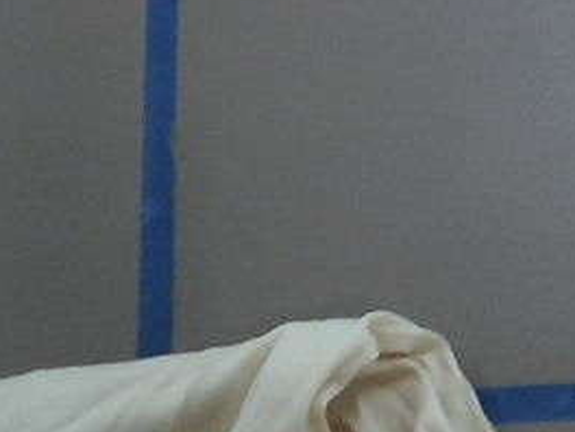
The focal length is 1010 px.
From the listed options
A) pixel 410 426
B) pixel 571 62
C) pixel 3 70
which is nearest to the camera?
pixel 410 426

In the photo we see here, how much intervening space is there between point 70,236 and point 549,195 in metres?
0.137

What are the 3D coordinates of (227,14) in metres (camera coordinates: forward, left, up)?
(0.318, 0.018, 0.063)

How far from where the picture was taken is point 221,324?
0.279m

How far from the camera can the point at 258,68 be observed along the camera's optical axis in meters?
0.309

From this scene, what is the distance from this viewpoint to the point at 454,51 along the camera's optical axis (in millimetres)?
302

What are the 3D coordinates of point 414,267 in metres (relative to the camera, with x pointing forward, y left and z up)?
(0.277, -0.035, -0.014)

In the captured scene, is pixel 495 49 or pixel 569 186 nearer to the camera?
pixel 569 186

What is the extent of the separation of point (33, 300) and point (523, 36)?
162mm

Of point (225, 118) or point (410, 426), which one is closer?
point (410, 426)

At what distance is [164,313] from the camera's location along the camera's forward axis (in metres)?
0.283

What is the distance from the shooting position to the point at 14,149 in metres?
0.309

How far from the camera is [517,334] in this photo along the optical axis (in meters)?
0.266

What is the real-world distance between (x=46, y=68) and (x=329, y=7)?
8.9cm

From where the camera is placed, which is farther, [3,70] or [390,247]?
[3,70]

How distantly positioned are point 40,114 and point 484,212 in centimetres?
13.7

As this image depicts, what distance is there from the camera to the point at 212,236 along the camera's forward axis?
0.290 meters

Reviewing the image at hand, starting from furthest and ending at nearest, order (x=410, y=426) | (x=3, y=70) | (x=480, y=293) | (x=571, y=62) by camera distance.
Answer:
(x=3, y=70), (x=571, y=62), (x=480, y=293), (x=410, y=426)

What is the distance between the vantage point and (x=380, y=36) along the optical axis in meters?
0.307

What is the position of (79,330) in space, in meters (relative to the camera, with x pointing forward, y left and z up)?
(0.284, 0.057, -0.032)

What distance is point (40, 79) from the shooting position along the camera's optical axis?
318 millimetres

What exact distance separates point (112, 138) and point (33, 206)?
30 mm
